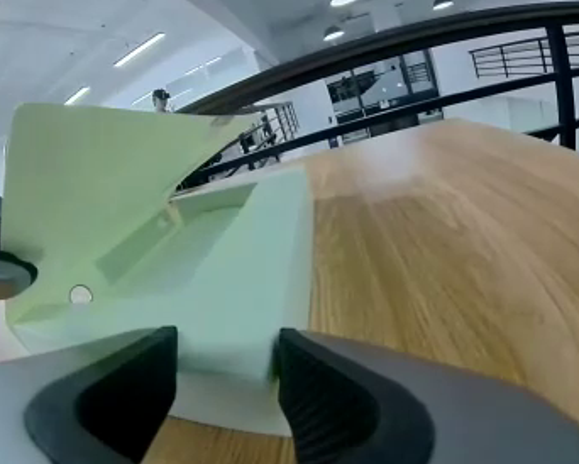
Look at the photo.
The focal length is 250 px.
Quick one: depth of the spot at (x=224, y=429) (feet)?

0.4

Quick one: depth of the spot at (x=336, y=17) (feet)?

16.4

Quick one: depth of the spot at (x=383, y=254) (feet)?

0.8

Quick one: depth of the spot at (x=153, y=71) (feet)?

13.7

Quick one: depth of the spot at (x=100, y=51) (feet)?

11.3

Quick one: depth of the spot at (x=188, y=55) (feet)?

13.7

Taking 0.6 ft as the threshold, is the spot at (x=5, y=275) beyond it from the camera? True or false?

false

